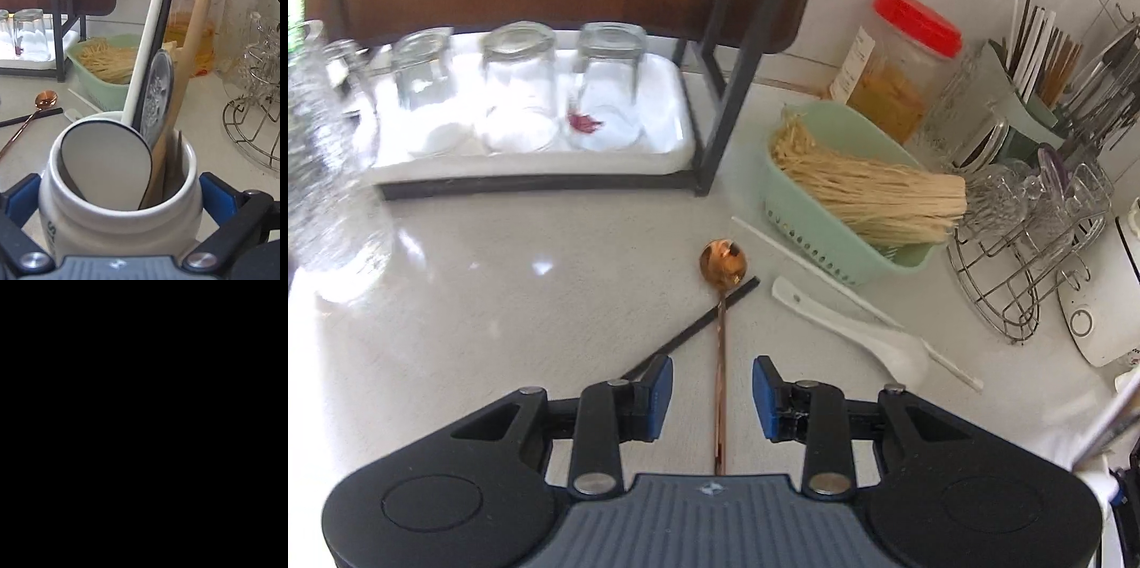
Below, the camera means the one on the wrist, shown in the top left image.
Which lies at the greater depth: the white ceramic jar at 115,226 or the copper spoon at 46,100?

The copper spoon is the farther one.

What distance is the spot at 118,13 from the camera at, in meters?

Close to 0.497 m.

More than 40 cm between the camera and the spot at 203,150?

No

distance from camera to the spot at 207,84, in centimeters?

Its depth is about 43.6 cm.

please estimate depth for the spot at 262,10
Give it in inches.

It's roughly 15.2 in from the lens.

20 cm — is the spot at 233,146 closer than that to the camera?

No

